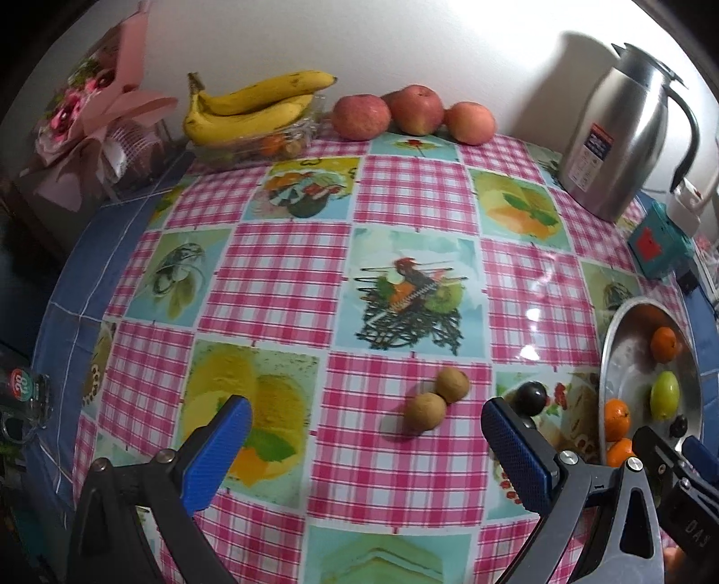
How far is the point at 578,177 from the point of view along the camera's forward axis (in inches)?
9.86

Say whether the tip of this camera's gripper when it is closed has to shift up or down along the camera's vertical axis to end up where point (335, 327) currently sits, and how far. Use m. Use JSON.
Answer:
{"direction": "up", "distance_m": 0.026}

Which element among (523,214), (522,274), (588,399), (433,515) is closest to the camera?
(433,515)

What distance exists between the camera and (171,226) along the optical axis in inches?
10.68

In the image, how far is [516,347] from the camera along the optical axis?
19.6 cm

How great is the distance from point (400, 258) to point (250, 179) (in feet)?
0.725

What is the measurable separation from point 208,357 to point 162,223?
22.0cm

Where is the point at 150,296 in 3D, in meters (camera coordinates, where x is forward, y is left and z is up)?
(0.230, 0.229, 0.021)

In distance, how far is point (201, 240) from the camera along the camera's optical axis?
25.6 cm

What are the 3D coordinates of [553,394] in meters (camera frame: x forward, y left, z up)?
(0.177, -0.152, -0.062)

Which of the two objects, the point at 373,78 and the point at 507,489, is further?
the point at 373,78

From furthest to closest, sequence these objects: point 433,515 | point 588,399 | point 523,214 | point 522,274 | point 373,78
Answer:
point 373,78, point 523,214, point 522,274, point 588,399, point 433,515

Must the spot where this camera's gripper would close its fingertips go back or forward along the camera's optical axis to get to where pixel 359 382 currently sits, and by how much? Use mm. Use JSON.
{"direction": "forward", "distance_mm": 61}

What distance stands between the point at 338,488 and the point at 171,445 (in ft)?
0.464

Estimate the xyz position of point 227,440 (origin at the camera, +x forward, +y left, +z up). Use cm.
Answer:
(8.2, 4.9, -4.4)

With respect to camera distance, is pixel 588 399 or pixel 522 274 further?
pixel 522 274

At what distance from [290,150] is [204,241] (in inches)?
6.25

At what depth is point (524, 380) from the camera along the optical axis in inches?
7.25

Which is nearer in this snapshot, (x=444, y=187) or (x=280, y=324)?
(x=280, y=324)

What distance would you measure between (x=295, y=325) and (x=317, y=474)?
0.113 m

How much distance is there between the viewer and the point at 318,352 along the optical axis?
201mm

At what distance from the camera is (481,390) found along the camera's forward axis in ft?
0.603

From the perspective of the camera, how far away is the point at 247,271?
23.5 cm

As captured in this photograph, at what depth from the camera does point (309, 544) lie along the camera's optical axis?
0.139 m

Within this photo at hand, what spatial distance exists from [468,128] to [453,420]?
35.3 cm

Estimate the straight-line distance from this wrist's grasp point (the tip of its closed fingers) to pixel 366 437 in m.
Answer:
0.065

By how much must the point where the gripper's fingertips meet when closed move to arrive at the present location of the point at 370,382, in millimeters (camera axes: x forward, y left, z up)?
(60, -4, -12)
